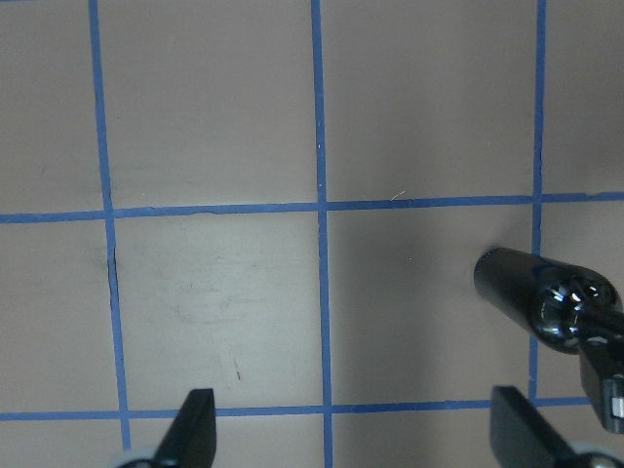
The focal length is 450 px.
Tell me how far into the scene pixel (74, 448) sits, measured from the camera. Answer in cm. 53.9 centimetres
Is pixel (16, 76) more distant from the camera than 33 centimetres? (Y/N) Y
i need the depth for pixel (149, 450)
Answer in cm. 53.9 centimetres
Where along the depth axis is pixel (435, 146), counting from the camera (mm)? 499 millimetres
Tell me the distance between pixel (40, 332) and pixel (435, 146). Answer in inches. 19.7 inches
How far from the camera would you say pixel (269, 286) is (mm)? 517 millimetres
